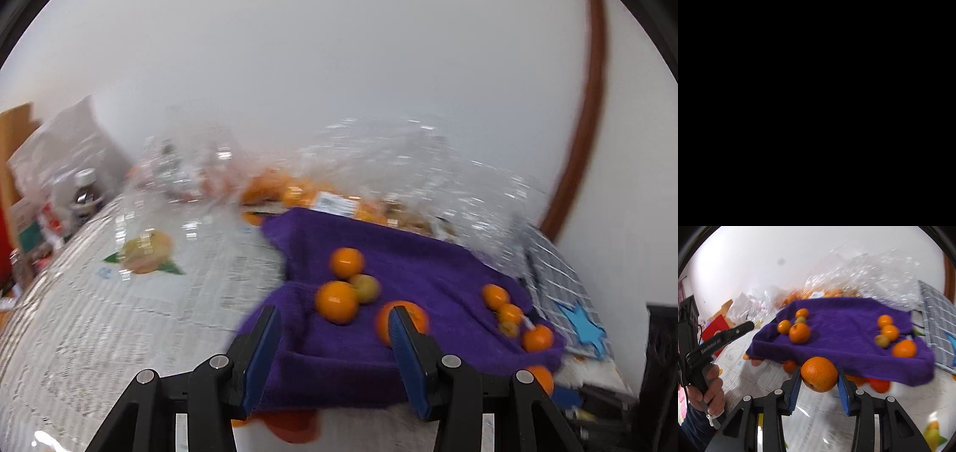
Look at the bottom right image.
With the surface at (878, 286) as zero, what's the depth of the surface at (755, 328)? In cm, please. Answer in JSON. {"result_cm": 9.1}
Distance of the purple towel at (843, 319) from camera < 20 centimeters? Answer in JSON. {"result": false}
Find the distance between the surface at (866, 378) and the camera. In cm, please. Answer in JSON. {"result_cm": 14.0}
